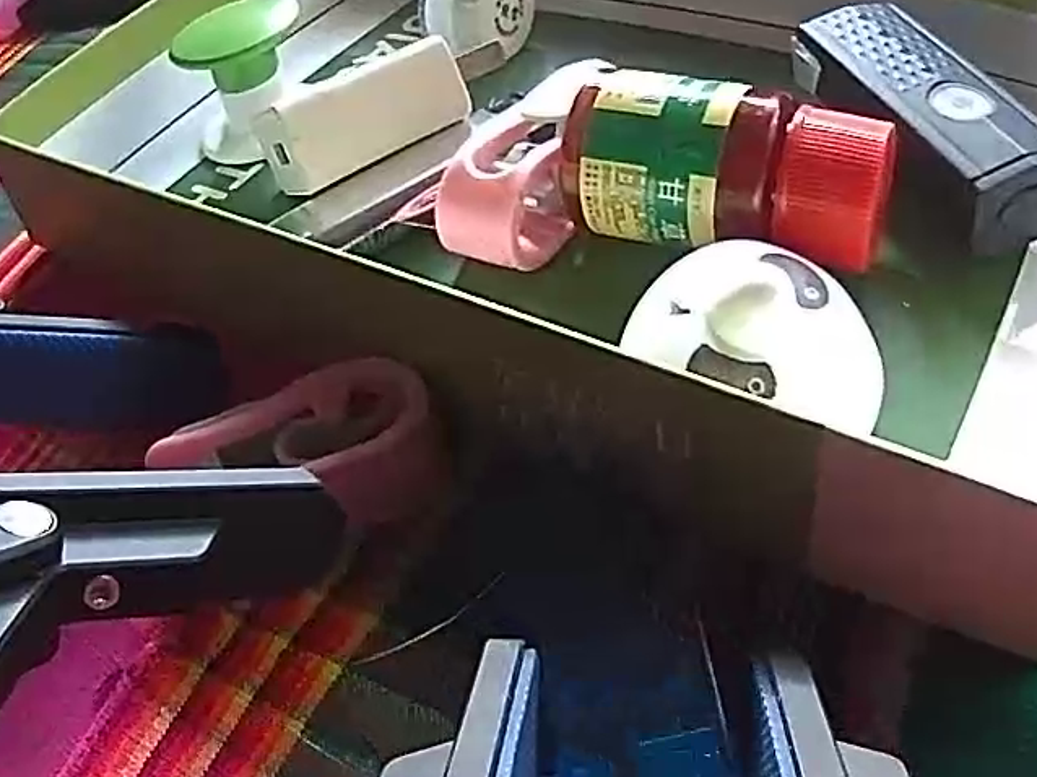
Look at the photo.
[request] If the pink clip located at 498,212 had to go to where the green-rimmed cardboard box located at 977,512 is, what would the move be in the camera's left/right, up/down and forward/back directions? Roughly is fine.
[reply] 6 centimeters right / 5 centimeters down / 6 centimeters back.
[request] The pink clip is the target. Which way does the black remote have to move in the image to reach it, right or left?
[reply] Left.
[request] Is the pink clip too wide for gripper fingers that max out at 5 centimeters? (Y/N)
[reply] N.
